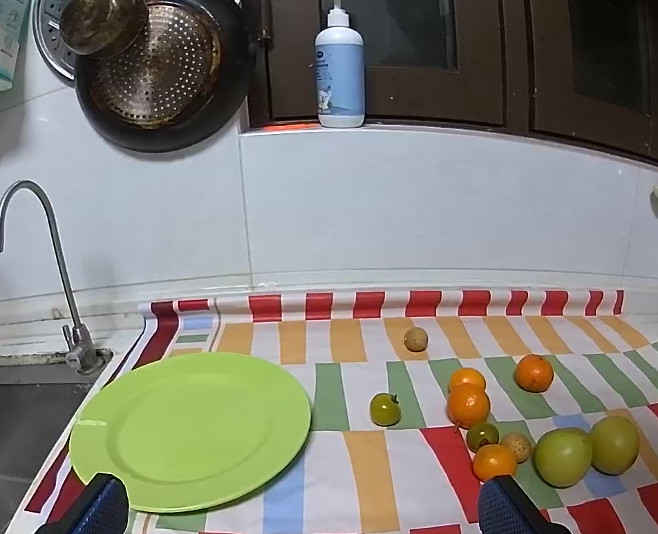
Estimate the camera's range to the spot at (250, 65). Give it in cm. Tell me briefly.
The spot at (250, 65) has a depth from the camera of 46.5 cm.
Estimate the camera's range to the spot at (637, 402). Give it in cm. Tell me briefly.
The spot at (637, 402) has a depth from the camera of 37.0 cm.
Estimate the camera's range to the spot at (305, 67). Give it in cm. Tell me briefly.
The spot at (305, 67) has a depth from the camera of 54.3 cm.
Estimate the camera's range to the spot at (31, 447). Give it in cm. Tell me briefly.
The spot at (31, 447) has a depth from the camera of 48.4 cm.
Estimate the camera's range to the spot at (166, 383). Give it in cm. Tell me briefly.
The spot at (166, 383) has a depth from the camera of 40.5 cm.
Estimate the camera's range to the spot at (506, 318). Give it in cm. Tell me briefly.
The spot at (506, 318) has a depth from the camera of 56.6 cm.
